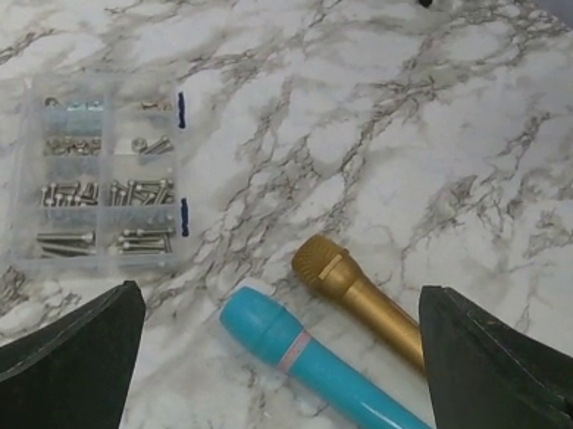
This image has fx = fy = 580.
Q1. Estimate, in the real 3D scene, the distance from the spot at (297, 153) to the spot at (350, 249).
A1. 11.6 cm

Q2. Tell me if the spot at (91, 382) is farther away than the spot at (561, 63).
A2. No

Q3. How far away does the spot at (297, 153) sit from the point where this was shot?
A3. 58.5 cm

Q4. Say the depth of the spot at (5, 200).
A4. 52.1 cm

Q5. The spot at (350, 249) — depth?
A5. 53.7 cm

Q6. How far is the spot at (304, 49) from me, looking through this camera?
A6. 66.1 cm

